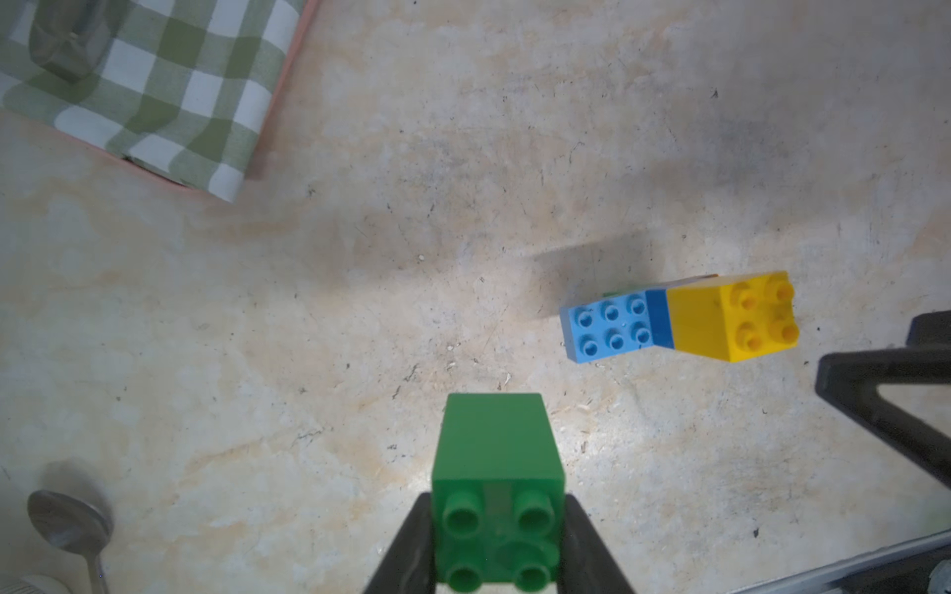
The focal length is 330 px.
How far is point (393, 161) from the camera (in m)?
0.229
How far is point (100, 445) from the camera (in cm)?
21.7
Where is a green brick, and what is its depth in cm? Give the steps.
Location: (497, 469)
Edge pixels: (432, 492), (563, 492)
Size in the image = 563 − 432 = 131 px
Actual size ≈ 2.7 cm
Depth = focal length × actual size ÷ size in the image = 330 × 2.7 ÷ 131 = 6.8 cm
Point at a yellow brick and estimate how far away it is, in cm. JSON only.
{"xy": [731, 314], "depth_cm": 13.6}
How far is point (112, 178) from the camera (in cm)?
21.1
